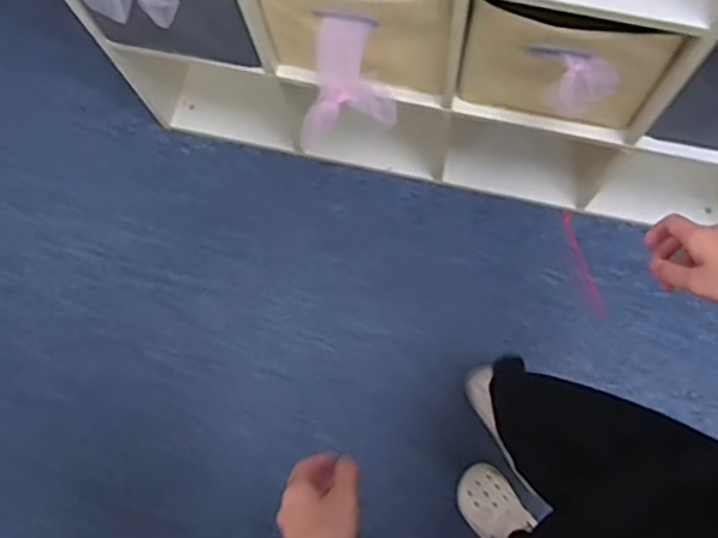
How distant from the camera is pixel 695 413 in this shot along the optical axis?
1318mm

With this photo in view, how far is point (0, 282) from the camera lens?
1491 millimetres

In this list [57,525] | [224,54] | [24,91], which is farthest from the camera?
[24,91]

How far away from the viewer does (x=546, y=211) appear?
143.3 centimetres

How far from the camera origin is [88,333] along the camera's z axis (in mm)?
1451

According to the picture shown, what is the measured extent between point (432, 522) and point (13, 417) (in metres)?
0.84

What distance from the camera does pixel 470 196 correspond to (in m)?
1.46

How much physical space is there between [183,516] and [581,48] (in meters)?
1.08

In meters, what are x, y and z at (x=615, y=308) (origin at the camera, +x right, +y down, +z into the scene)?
(0.508, 0.078, 1.385)

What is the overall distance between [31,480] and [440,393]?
0.81m

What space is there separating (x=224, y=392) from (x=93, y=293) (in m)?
0.34

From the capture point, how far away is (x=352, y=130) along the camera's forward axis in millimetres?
1445

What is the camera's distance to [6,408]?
4.717 ft

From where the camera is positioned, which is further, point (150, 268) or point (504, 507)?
point (150, 268)

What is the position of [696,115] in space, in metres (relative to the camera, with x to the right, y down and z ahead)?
(0.497, -0.225, 1.021)

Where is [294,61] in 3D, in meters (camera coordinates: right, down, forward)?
(-0.105, -0.337, 1.157)

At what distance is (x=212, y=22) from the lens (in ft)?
3.49

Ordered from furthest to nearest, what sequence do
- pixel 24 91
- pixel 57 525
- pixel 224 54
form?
1. pixel 24 91
2. pixel 57 525
3. pixel 224 54

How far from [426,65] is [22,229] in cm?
95.8

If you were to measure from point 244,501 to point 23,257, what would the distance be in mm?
684

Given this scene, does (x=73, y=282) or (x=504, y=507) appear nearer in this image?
(x=504, y=507)

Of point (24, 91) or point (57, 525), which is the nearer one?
point (57, 525)

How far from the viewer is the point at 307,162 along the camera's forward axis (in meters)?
1.49
